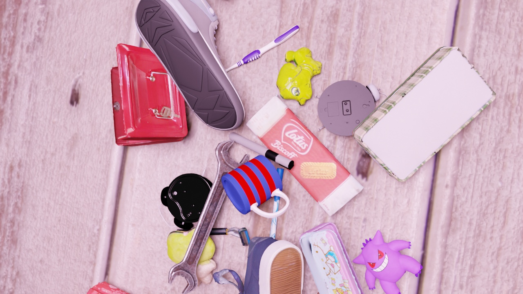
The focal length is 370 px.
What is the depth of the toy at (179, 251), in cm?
67.9
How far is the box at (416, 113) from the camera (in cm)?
59.8
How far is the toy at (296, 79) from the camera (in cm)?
66.5
